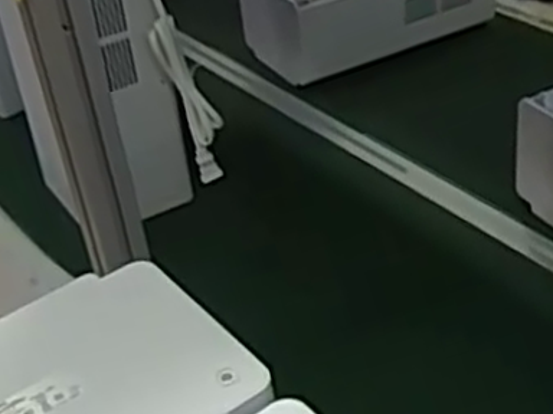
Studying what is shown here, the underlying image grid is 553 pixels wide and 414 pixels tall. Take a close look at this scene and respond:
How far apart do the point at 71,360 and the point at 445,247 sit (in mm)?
701

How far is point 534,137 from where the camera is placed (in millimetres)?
1140

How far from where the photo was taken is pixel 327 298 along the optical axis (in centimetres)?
114.9

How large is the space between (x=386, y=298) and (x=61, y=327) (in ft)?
2.12

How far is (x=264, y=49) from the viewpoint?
1558 mm

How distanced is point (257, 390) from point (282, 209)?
72.0 centimetres

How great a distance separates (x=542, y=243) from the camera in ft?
3.71

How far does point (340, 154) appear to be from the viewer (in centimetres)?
129.2

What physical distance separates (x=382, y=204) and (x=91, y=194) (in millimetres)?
453

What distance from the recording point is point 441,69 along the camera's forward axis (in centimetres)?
152.6

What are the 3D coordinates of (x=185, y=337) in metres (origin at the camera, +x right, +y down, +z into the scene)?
(-0.046, 0.067, 0.514)

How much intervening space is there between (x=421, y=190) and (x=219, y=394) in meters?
0.81

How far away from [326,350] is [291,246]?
5.33 inches

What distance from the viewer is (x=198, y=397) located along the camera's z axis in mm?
482

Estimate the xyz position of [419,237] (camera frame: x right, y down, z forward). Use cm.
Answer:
(16.7, 3.6, 116.2)

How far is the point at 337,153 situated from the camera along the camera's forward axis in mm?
1286

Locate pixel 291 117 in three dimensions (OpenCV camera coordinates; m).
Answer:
(0.022, -0.127, 1.427)

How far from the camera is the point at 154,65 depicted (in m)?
1.18
